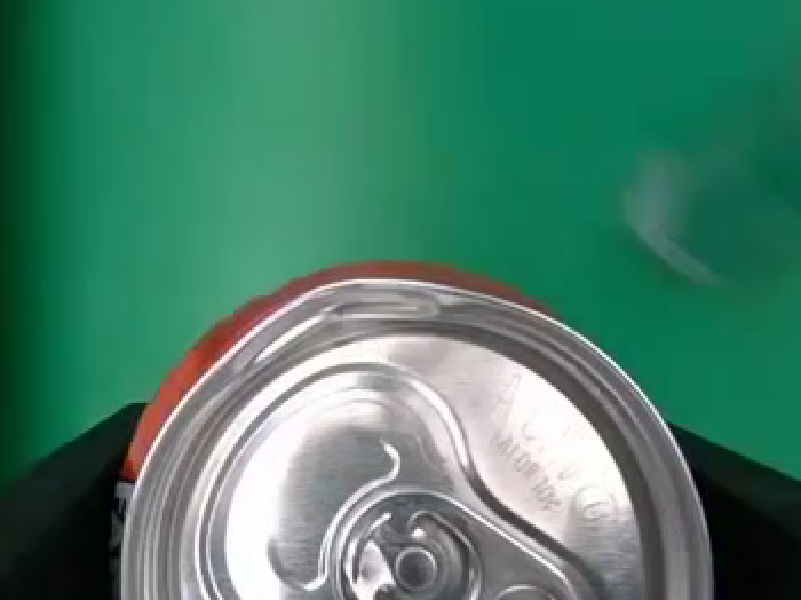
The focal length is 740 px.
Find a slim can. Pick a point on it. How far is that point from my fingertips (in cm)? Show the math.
Where the fingertips would meet: pixel (382, 441), depth ≈ 11.0 cm
Slim can: pixel (415, 534), depth ≈ 7.1 cm
Ahead = object depth − fingertip depth = 7.1 − 11.0 = -3.9 cm
Right of the fingertips ≈ 0.0 cm
Down from the fingertips ≈ 0.2 cm
Distance = √(ahead² + right² + down²) = √((-3.9)² + 0.0² + 0.2²) = 3.9 cm
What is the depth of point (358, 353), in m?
0.08
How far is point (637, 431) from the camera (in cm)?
7.5
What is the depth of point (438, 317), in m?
0.08
